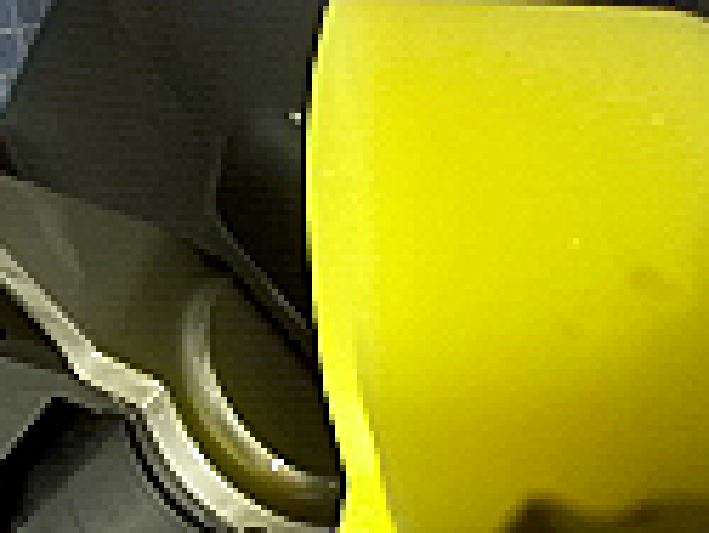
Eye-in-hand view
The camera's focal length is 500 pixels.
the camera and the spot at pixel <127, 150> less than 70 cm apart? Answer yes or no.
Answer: yes
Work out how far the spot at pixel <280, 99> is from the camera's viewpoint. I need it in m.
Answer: 0.239 m
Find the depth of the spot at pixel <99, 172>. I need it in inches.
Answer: 13.8 in
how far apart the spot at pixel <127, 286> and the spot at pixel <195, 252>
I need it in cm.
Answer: 3.7 cm
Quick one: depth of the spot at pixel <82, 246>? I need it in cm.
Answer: 19.8 cm
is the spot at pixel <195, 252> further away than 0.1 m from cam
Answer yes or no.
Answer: yes
